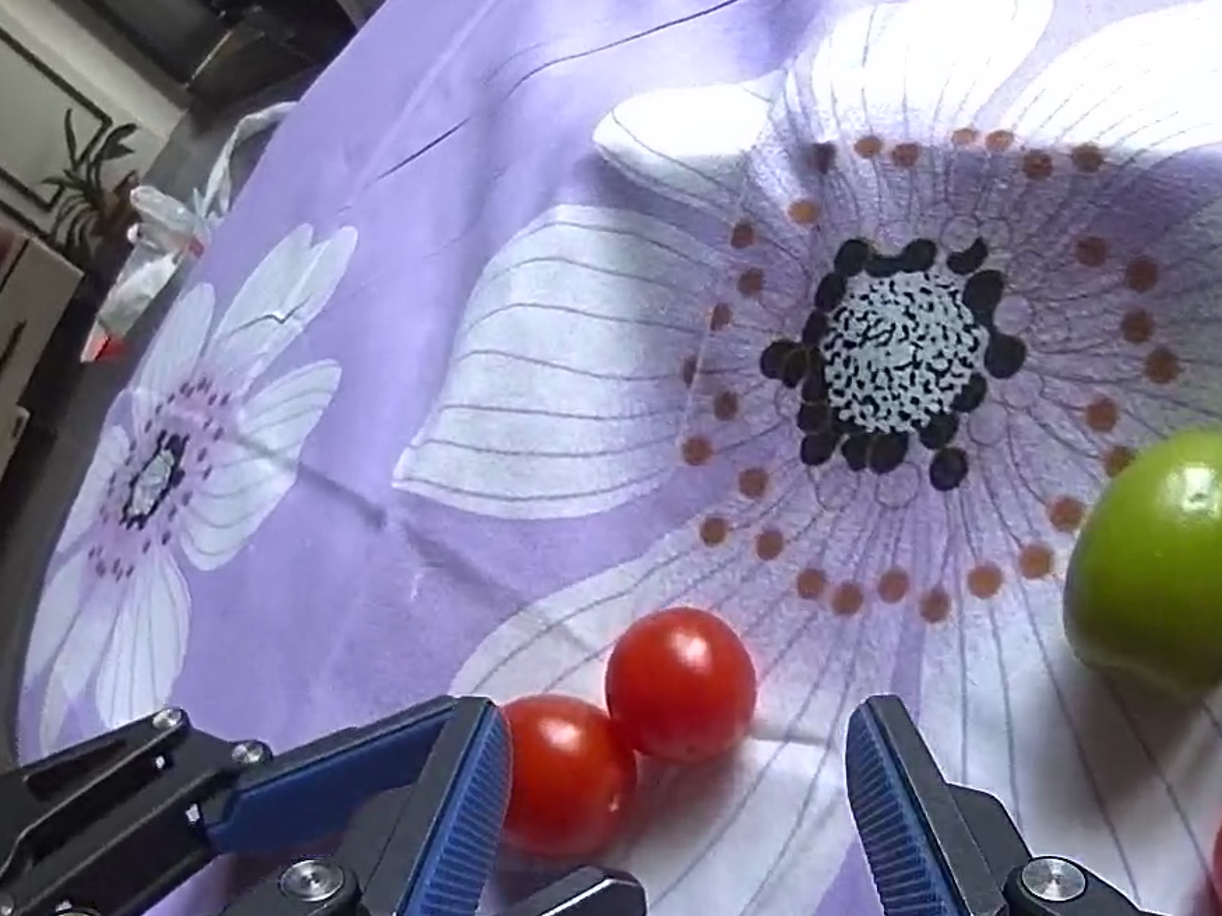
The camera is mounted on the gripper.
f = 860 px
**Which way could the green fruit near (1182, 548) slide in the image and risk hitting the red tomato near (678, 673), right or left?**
Left.

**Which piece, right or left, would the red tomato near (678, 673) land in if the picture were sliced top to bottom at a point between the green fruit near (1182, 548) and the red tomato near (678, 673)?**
Left.

